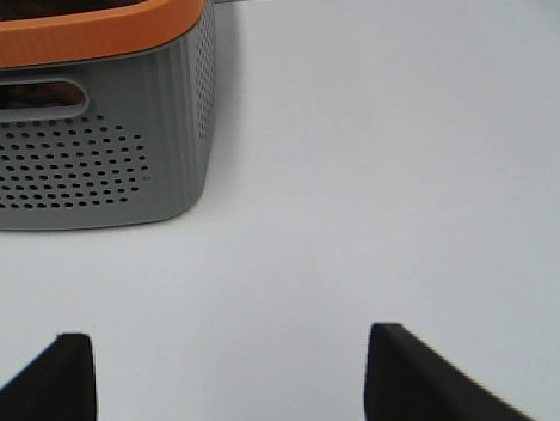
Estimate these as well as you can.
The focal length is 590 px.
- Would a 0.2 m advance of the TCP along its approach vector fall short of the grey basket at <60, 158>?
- Yep.
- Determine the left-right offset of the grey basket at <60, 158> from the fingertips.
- Left: 0.108 m.
